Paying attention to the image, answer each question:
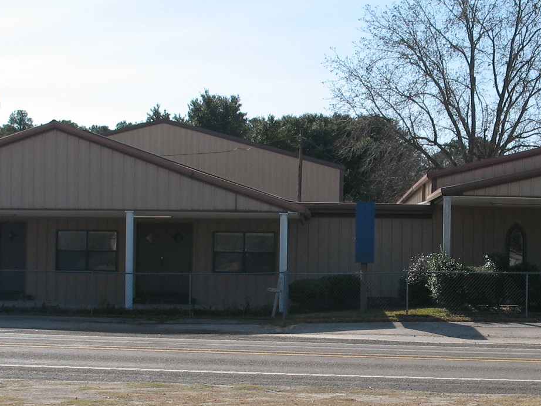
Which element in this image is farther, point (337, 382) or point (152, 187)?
point (152, 187)

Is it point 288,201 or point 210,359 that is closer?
point 210,359

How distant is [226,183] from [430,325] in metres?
6.87

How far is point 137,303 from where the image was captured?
87.2ft

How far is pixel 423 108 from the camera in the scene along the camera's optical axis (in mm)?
47596

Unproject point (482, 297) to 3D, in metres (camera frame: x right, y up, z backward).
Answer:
(5.58, -2.46, -22.65)

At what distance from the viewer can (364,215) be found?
940 inches

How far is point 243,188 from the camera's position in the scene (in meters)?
23.9

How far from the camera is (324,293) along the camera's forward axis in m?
24.3

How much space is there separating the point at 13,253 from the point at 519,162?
1579 cm

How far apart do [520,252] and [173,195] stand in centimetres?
1099

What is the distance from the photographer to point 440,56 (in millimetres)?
47653

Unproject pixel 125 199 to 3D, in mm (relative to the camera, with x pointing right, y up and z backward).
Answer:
(-3902, 71, -24550)

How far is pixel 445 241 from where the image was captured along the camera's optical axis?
79.1ft

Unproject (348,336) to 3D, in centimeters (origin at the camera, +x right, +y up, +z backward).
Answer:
(171, -292, -1906)

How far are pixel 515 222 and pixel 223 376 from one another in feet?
55.7

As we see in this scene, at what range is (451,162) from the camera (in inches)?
1895

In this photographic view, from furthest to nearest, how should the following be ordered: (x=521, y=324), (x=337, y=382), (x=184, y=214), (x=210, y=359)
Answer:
(x=184, y=214) → (x=521, y=324) → (x=210, y=359) → (x=337, y=382)

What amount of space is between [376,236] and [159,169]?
23.6 ft

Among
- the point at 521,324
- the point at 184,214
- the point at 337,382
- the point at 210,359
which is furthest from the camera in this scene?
the point at 184,214

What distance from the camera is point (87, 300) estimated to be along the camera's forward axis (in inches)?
1067

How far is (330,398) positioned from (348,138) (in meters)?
40.4

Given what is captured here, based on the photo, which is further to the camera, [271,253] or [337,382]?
[271,253]
